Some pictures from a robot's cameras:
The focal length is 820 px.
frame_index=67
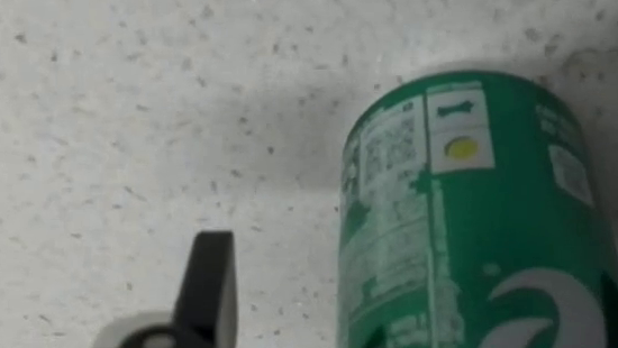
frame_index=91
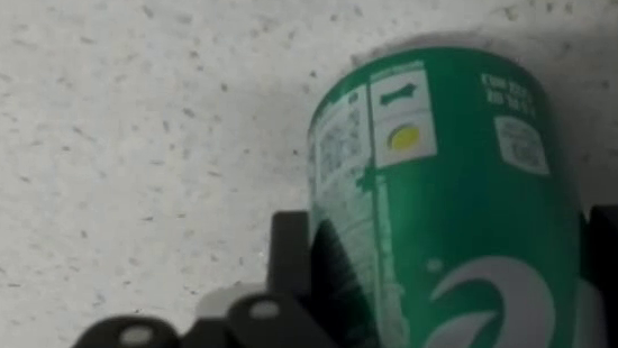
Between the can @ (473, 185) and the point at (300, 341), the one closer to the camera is the point at (300, 341).
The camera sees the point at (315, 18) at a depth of 0.179m.
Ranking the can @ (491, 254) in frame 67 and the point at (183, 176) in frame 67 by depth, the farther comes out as the point at (183, 176) in frame 67.
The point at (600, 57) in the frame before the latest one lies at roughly 0.180m from the camera.
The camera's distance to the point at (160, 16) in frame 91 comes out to 0.180m.
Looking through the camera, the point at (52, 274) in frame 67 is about 0.245m away.
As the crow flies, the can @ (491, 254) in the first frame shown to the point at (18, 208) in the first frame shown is 0.138m.
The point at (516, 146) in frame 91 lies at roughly 0.155m from the camera.
